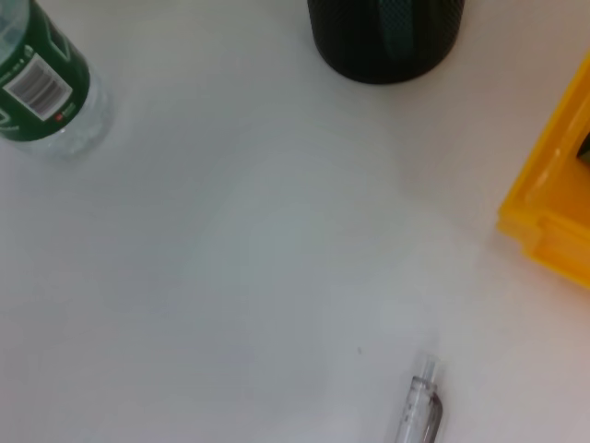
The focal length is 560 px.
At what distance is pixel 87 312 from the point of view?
0.279m

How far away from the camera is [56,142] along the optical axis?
0.951 ft

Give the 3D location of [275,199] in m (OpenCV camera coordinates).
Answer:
(-0.013, -0.012, 0.283)

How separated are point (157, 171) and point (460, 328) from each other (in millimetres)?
172

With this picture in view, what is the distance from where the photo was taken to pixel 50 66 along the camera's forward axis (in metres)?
0.255

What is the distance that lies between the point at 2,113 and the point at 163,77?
0.295ft

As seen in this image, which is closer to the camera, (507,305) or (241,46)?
(507,305)

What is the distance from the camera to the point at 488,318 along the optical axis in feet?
0.822

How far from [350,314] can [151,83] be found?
0.562ft

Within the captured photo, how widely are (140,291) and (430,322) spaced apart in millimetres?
141

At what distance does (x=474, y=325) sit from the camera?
0.251 meters

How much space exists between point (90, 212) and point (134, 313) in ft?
0.201

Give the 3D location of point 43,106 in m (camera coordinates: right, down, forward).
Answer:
(-0.121, -0.054, 0.264)

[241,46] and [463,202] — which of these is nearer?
[463,202]

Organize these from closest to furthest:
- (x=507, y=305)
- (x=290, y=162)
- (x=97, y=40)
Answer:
(x=507, y=305)
(x=290, y=162)
(x=97, y=40)

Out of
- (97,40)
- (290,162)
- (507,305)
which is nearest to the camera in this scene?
(507,305)

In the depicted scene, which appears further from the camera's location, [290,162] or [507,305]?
[290,162]

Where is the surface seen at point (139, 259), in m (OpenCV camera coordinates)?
(-0.082, 0.019, 0.284)

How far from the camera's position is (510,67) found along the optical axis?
287 millimetres

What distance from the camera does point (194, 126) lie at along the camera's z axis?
30.3 cm

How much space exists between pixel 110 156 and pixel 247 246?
0.311 ft

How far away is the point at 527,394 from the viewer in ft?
0.784

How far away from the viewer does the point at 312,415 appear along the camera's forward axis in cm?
24.8
